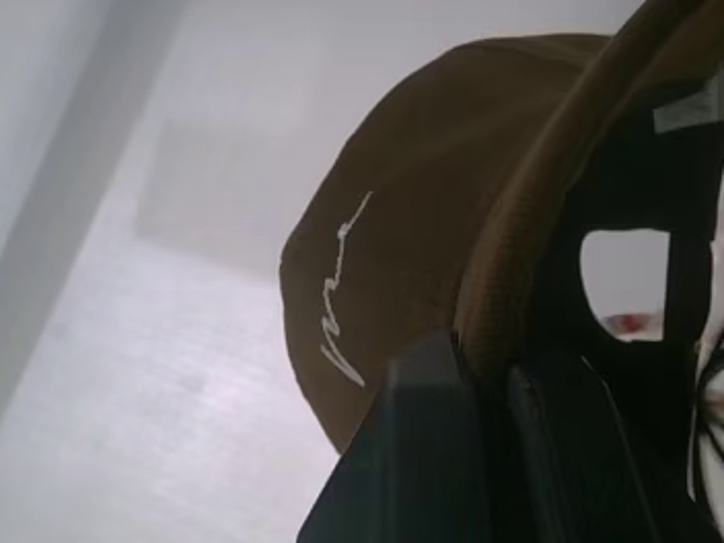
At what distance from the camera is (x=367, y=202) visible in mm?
166

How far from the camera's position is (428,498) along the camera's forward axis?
66 millimetres

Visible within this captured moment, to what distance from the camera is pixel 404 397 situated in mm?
76

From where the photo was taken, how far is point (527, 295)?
0.310ft

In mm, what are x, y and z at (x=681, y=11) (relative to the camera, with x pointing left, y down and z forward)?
(-40, -33, 100)

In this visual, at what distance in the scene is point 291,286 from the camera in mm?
182

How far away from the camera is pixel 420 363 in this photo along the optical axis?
0.272 ft

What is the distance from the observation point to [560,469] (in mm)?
69

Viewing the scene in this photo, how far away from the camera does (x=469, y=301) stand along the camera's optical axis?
0.10 m

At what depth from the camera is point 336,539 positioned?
0.220ft
